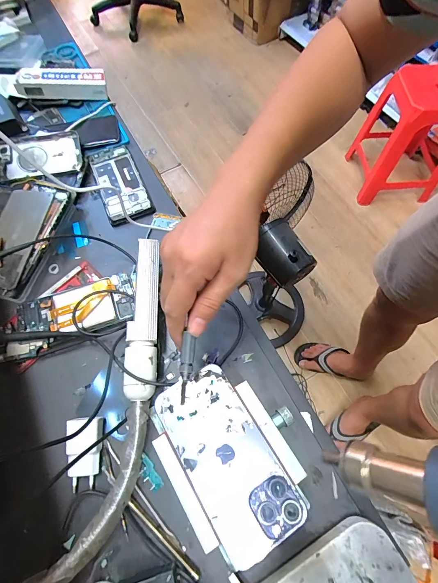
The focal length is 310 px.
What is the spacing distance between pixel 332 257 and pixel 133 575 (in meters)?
1.23

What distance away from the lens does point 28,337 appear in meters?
0.39

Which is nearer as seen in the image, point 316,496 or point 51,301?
point 316,496

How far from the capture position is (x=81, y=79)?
0.57 metres

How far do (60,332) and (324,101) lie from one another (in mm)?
404

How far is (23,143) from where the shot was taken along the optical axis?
1.679 feet

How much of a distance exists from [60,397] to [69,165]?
0.37 metres

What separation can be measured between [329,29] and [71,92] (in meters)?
0.48

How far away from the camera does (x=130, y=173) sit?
512 millimetres

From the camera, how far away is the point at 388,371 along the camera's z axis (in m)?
1.12

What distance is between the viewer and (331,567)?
28.4 centimetres

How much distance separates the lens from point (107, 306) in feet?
1.34

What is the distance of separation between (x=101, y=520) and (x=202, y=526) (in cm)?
11.3

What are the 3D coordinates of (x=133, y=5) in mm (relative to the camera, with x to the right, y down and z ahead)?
(-541, -1809, 1944)

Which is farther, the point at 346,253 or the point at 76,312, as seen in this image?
the point at 346,253

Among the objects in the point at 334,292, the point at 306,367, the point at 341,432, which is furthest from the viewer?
the point at 334,292

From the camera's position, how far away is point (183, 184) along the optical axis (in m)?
1.49

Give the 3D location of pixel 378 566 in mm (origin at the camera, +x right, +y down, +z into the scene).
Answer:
(147, 253, 283)

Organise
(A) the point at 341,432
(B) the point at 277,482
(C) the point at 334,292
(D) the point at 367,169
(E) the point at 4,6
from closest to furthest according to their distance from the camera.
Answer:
(B) the point at 277,482, (E) the point at 4,6, (A) the point at 341,432, (C) the point at 334,292, (D) the point at 367,169

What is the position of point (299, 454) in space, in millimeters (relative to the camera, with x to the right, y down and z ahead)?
(92, 187, 351)

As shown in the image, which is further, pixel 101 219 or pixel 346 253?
pixel 346 253

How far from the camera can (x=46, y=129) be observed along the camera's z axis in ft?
1.80

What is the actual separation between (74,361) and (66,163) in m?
0.34
